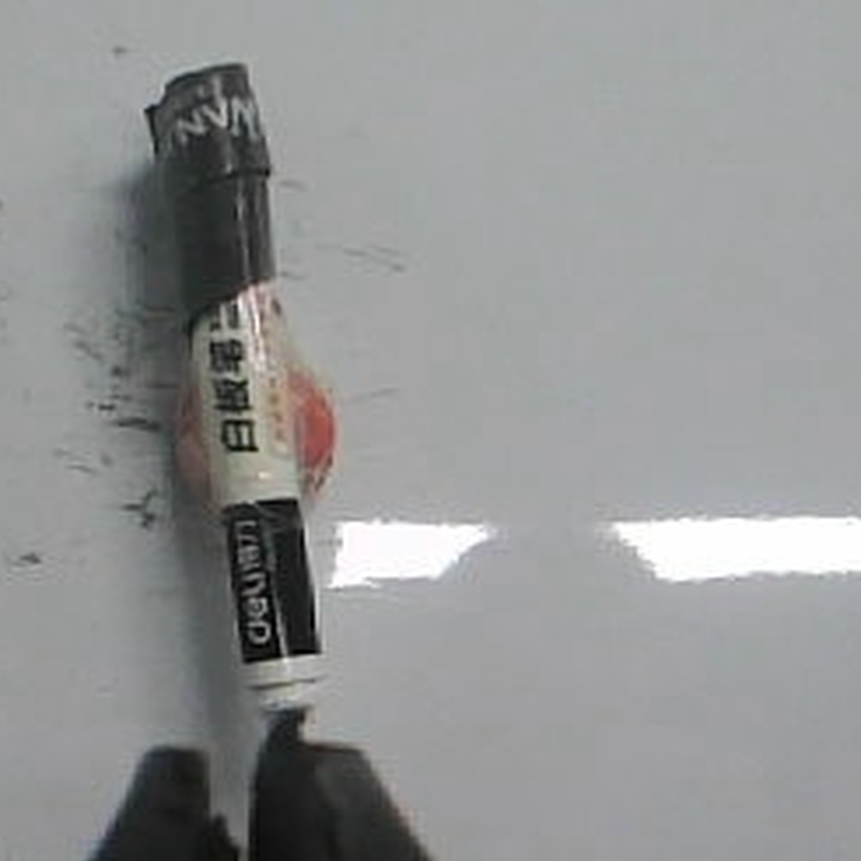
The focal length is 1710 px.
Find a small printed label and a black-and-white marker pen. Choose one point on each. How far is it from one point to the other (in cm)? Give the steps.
Small printed label: pixel (271, 575), depth ≈ 30.0 cm
Black-and-white marker pen: pixel (208, 138), depth ≈ 30.7 cm
Difference in the image plane ≈ 7.9 cm
Depth difference = 30.7 - 30.0 = 0.7 cm
Distance = √(difference in the image plane² + depth difference²) = √(7.9² + 0.7²) = 7.9 cm
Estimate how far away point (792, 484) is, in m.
0.33
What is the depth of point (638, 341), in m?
0.33
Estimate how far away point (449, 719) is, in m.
0.32
